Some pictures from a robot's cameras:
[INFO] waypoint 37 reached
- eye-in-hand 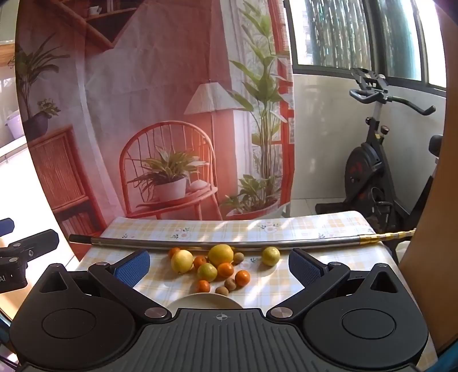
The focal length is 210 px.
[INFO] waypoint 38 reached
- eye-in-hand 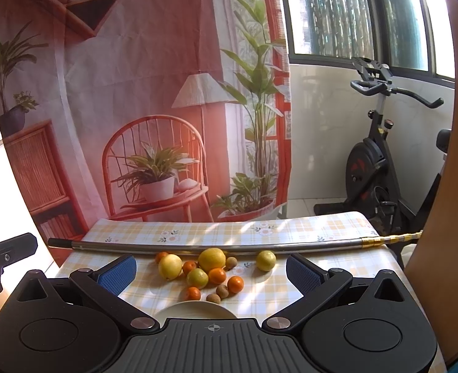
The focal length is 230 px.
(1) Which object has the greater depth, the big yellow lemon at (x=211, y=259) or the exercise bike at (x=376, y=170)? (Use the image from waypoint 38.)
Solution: The exercise bike, I'd say.
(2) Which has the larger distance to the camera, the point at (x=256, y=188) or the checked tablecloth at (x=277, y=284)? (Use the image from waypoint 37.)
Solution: The point at (x=256, y=188), I'd say.
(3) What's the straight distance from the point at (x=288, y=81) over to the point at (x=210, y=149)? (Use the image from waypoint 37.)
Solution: Best guess: 0.547 meters.
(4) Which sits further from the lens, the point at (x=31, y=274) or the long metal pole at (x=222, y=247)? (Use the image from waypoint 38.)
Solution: The long metal pole at (x=222, y=247) sits farther back.
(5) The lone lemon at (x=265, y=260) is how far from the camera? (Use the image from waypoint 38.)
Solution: About 0.495 meters from the camera.
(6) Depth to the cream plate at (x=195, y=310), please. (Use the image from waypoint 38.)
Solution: About 0.404 meters.
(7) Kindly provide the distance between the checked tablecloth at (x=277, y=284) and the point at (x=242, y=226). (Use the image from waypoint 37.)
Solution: Straight line: 0.250 meters.
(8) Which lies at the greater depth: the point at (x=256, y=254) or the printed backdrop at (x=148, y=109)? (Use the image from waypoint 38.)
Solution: The printed backdrop at (x=148, y=109) lies farther out.
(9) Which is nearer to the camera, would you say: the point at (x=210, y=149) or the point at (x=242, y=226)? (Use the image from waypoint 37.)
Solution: The point at (x=242, y=226), I think.
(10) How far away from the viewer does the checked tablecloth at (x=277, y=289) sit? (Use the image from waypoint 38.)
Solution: The camera is 0.456 meters from the checked tablecloth at (x=277, y=289).
